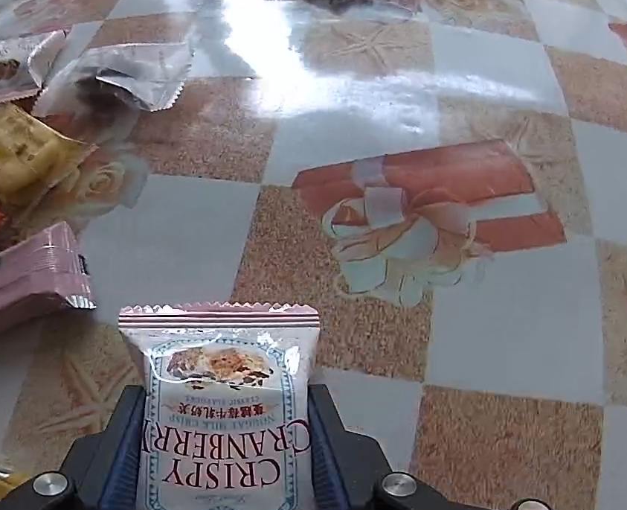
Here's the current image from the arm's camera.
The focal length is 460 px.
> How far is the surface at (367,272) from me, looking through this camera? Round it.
0.15 m.
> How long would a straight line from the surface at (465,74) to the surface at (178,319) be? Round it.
0.17 m.
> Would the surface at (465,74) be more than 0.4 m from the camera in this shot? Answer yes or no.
No.
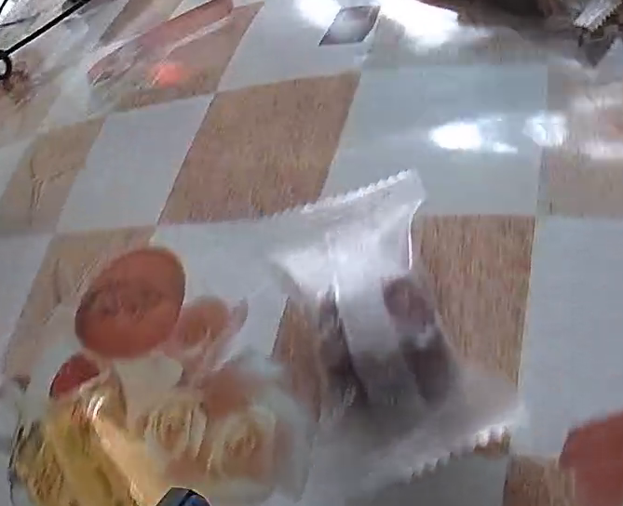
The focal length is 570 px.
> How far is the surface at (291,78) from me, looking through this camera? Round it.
0.22 m.
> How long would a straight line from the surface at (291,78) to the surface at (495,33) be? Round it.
0.08 m.
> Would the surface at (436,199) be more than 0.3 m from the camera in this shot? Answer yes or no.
No.
